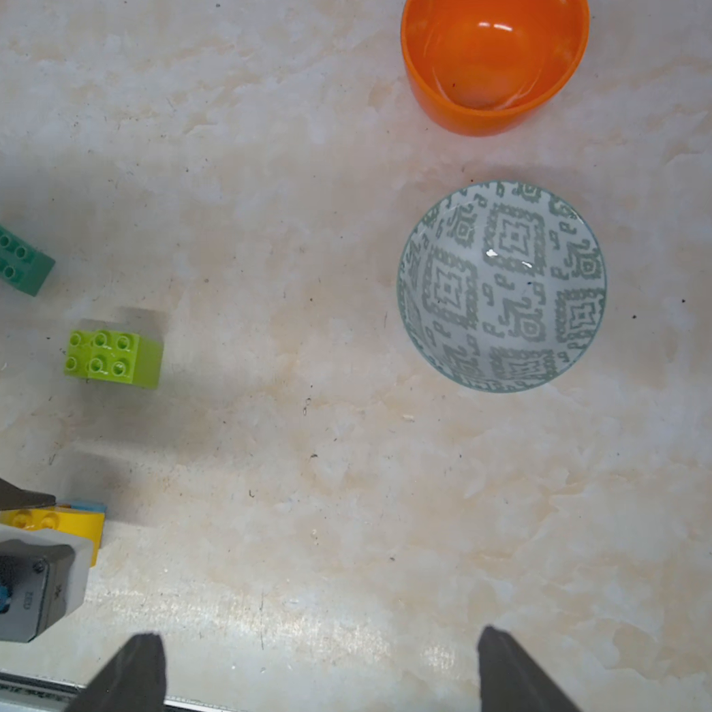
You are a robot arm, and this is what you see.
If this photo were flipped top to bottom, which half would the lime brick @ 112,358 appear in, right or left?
Left.

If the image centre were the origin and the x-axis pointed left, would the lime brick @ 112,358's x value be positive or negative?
Positive.

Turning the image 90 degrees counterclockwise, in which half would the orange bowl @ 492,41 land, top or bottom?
Top.

